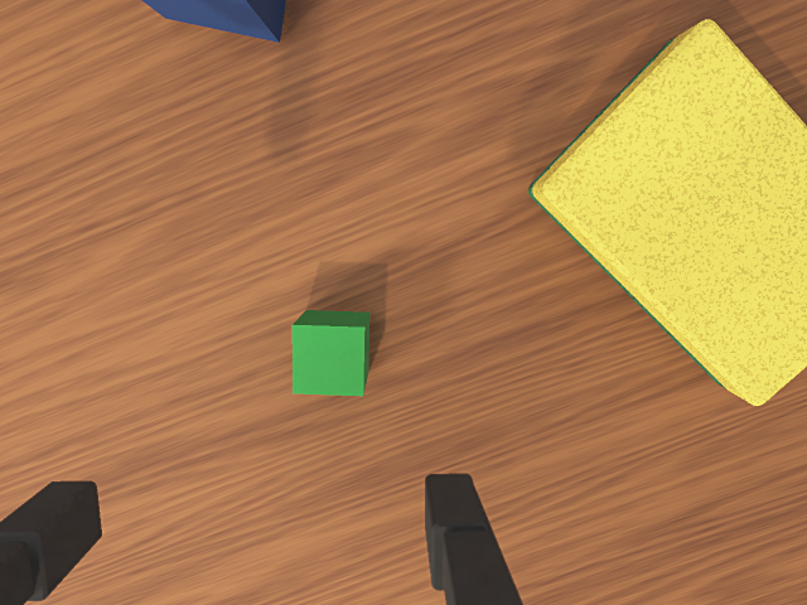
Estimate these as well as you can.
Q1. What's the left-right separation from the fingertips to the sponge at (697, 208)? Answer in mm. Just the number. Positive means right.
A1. +130

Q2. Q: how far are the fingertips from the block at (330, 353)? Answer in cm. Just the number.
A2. 7.7

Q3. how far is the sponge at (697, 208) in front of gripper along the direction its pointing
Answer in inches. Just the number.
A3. 2.8

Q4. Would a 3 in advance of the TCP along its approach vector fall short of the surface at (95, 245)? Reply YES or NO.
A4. YES

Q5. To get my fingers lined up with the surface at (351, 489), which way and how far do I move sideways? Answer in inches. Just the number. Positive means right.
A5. +0.4

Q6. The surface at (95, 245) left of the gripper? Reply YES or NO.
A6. YES

